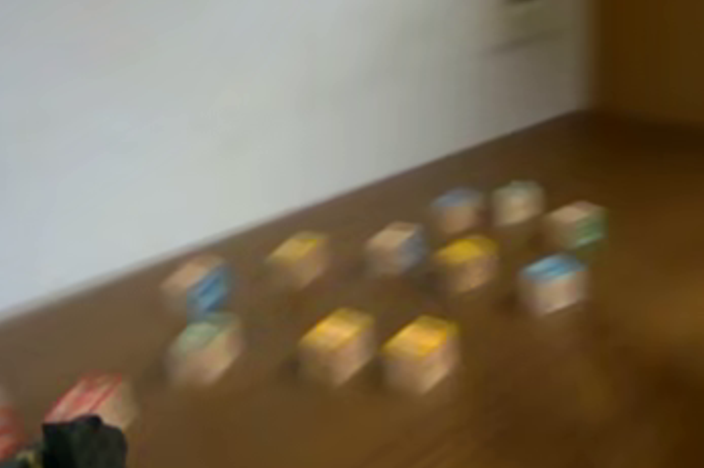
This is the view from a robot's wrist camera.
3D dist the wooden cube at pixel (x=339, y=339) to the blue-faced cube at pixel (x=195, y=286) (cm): 16.7
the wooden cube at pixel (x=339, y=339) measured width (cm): 5.0
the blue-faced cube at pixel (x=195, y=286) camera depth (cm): 54.7
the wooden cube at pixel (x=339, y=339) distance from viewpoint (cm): 45.2
